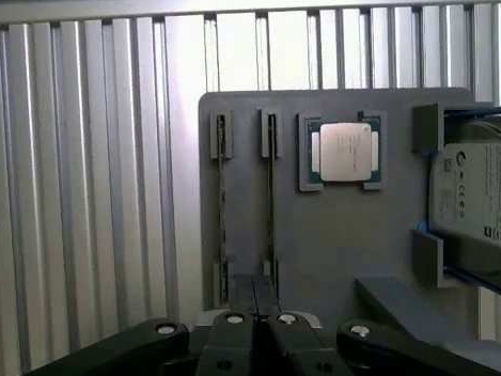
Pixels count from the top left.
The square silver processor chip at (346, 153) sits 304 millimeters from the camera.
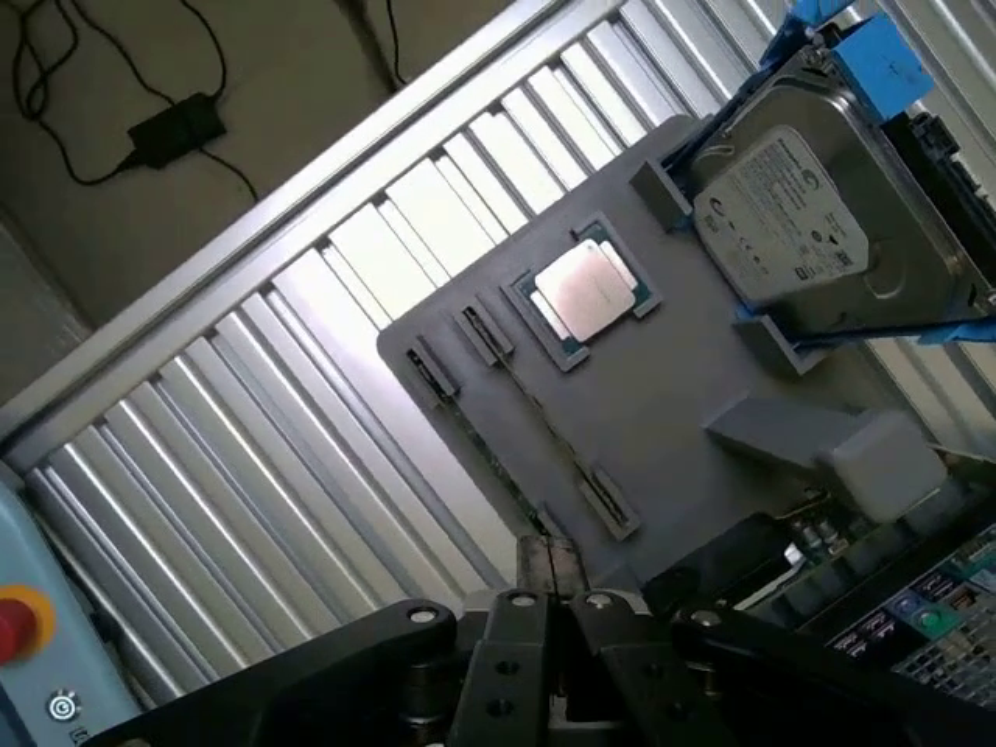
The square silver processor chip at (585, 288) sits 311 millimeters from the camera.
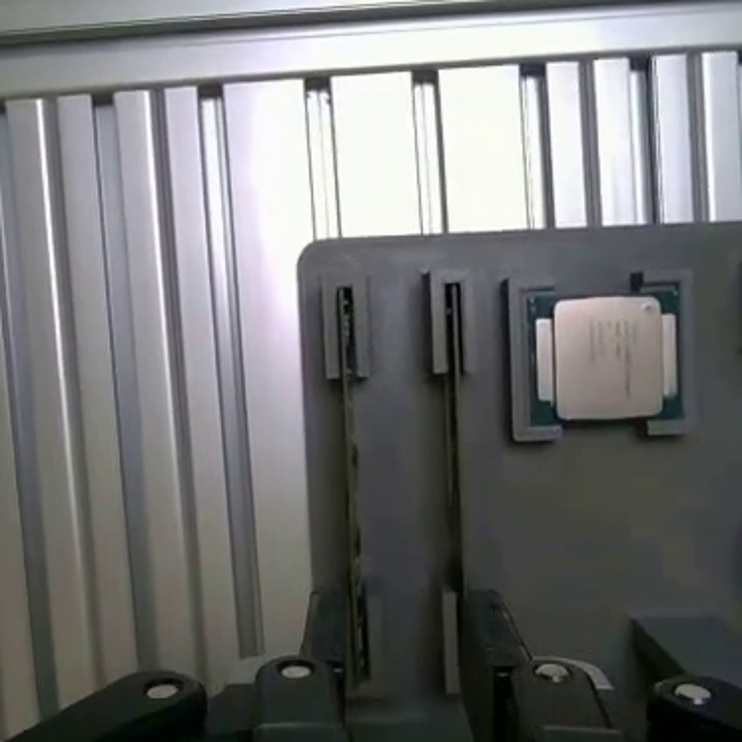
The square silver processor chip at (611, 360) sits 271 millimeters from the camera.
